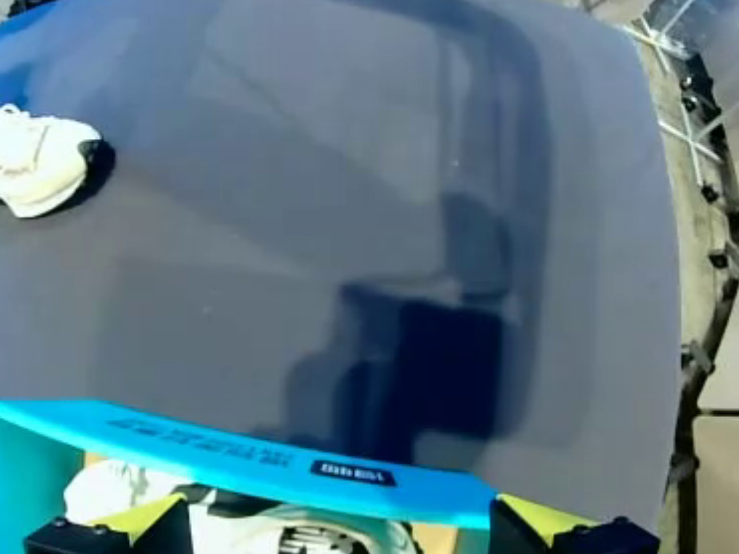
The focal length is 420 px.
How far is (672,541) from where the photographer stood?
3.232ft

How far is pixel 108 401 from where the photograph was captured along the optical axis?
328 millimetres

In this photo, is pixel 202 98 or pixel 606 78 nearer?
pixel 202 98

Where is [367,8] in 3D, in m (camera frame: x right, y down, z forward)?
(0.003, -0.351, 0.468)

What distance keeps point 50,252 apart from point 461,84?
489mm

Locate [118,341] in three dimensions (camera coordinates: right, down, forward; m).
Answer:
(-0.236, 0.054, 0.343)

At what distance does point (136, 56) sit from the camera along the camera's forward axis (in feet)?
1.45

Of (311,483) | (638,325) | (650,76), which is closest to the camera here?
(311,483)

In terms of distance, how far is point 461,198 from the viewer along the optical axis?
1.301 feet

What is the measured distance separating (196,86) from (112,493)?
424 mm

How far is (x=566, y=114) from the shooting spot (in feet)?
1.44

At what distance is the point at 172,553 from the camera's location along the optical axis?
0.08 m

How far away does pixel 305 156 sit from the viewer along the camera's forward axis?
1.315 ft

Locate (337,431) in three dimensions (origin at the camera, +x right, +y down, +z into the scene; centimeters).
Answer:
(-2.6, 12.8, 33.3)

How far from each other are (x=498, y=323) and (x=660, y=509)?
0.938ft

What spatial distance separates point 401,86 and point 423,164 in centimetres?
10.4

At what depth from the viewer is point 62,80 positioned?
1.423 ft

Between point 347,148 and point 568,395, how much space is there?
0.32 meters

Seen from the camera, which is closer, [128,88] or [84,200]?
[84,200]

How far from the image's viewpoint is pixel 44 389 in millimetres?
325

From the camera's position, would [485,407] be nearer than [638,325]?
Yes

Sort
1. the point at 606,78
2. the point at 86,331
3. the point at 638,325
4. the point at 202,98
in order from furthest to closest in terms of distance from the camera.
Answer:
the point at 606,78 > the point at 202,98 > the point at 638,325 > the point at 86,331

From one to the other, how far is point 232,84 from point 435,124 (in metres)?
0.23
